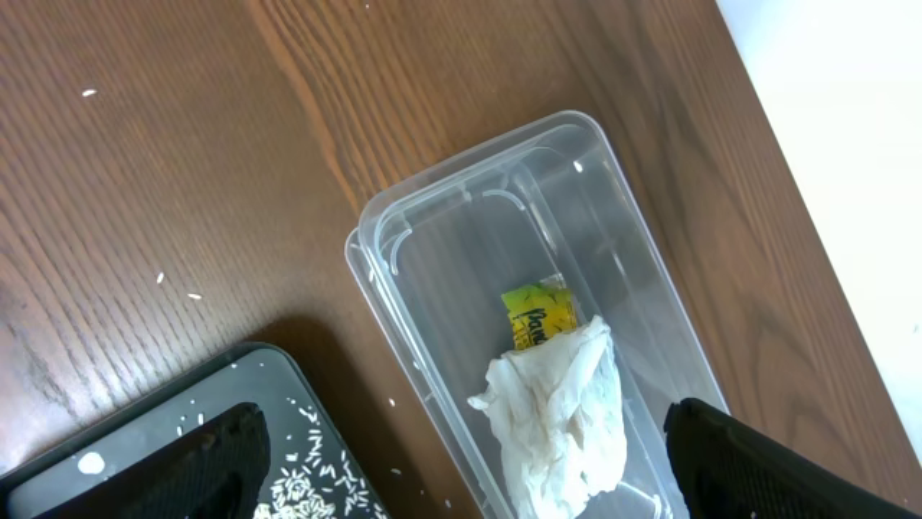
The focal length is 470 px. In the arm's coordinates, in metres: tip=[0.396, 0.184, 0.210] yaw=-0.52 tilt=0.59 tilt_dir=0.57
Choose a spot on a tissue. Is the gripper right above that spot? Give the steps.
Tissue: pixel (549, 402)
Spot straight below the gripper: (360, 330)
Offset right in the picture: about 0.114 m
Offset up in the picture: about -0.043 m
Picture right, in the arm's axes = (cos(yaw), sin(yaw)) = (cos(-0.52), sin(-0.52)) = (0.868, -0.497)
Picture up, in the arm's axes = (-sin(yaw), cos(yaw)) = (0.497, 0.868)
Move = offset right * picture right + offset up * picture up = 0.114 * (0.868, -0.497) + (-0.043) * (0.497, 0.868) = (0.078, -0.094) m
New position = tip + move = (0.396, 0.184) + (0.078, -0.094) = (0.474, 0.090) m
Distance to move = sqrt(0.078^2 + (-0.094)^2) = 0.122 m
Lined up (within 0.02 m)? 0.122 >= 0.02, so no
